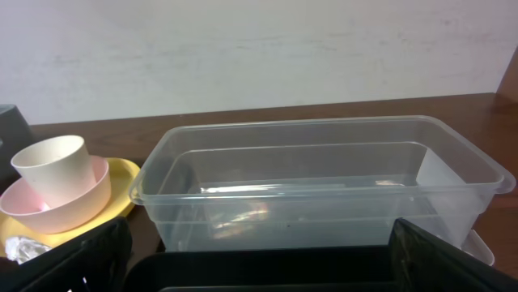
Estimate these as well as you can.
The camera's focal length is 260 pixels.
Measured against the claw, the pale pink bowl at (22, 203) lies left.
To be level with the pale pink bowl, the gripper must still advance 17.8 centimetres.
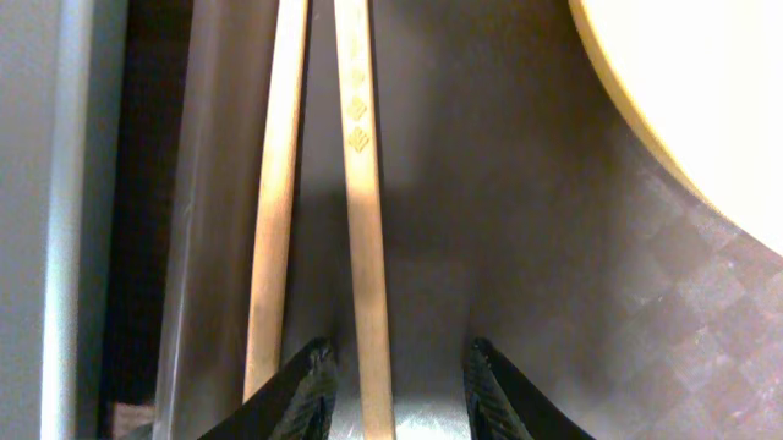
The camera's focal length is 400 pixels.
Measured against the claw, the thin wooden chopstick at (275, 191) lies left.
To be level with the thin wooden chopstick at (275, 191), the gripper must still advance 1.4 centimetres.
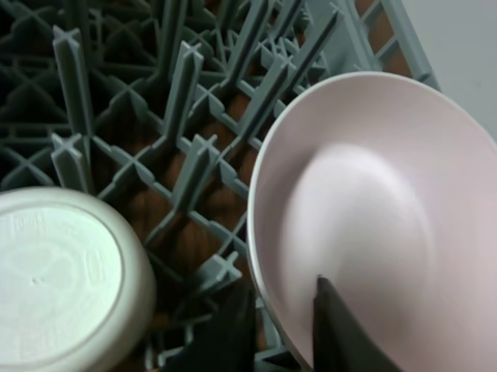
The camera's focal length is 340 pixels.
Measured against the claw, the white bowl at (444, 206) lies right.
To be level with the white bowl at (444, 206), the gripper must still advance 5.8 centimetres.
